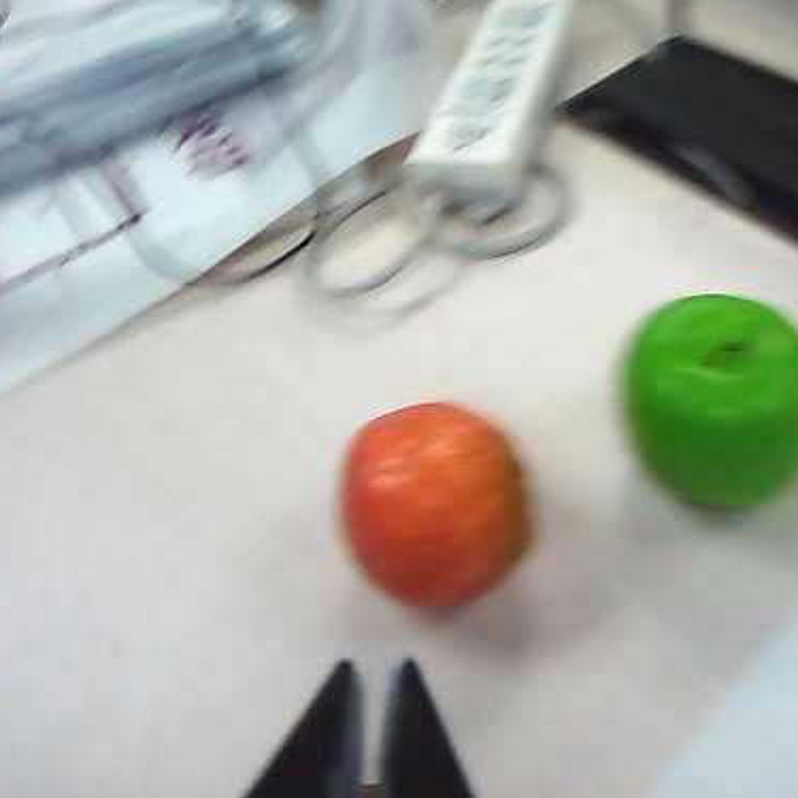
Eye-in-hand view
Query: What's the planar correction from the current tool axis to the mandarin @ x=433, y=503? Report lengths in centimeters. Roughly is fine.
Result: 1 to the left / 15 down
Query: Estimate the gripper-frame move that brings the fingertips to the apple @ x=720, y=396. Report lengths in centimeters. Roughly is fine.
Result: 9 to the right / 13 down / 21 forward
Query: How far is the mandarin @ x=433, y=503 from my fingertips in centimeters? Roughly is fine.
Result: 24
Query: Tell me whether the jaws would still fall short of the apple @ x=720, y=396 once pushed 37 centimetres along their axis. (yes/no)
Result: No.
